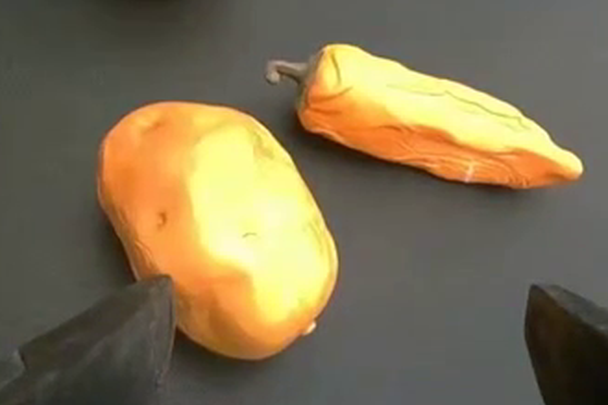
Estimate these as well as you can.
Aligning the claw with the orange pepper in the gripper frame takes 4.1 cm right and 0.2 cm up.
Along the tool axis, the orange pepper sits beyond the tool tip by 14.1 cm.
